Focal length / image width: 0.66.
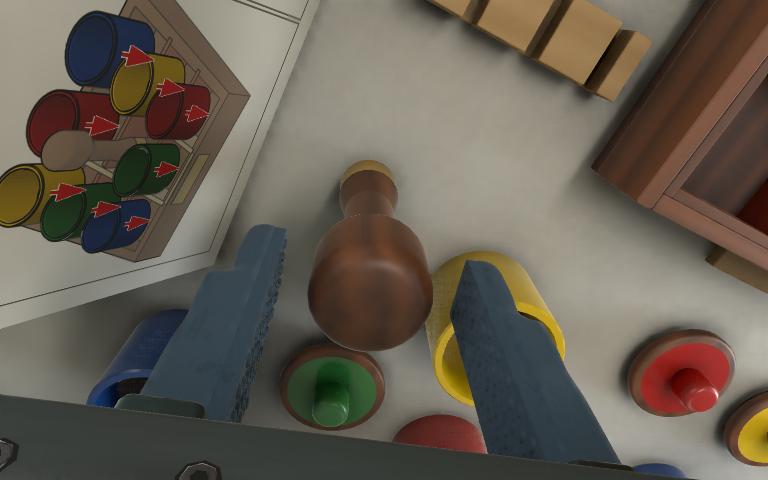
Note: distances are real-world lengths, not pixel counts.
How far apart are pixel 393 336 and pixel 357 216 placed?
35mm

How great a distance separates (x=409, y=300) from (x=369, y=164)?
90 mm

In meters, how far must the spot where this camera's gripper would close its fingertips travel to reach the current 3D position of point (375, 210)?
0.027

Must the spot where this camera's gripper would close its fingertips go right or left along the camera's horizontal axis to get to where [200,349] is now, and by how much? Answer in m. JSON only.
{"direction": "left", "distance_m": 0.029}

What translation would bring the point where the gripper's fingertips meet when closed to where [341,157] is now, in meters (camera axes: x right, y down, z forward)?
(-0.014, -0.044, 0.061)

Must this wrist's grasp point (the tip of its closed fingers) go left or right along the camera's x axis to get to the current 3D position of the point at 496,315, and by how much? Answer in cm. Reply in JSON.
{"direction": "right", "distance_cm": 3.1}

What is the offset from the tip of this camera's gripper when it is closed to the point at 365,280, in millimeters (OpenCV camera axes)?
(-1, 0, -24)

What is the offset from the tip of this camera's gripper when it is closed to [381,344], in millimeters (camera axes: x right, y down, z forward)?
(3, 18, -15)

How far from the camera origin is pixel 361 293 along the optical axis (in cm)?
13.0

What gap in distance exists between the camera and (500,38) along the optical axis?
0.181 meters

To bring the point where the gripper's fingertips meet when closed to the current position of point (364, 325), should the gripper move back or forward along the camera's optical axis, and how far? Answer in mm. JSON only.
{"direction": "back", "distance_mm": 18}

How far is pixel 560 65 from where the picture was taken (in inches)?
7.30

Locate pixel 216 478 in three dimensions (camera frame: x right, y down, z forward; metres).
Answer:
(-0.018, 0.026, 0.055)

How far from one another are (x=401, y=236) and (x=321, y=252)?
2.2cm

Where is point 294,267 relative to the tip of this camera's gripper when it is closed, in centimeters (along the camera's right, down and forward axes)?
(-3.8, 0.3, 8.2)

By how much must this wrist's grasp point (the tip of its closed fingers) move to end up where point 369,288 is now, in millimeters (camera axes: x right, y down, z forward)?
(0, 3, -23)

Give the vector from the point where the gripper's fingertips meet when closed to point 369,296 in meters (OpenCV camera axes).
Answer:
(0.000, 0.005, -0.022)

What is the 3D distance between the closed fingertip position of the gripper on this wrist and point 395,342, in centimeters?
2.4

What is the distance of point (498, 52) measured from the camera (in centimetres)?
19.8

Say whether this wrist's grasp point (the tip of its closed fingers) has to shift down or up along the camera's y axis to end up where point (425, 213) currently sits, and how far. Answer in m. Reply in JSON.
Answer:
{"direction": "up", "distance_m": 0.021}
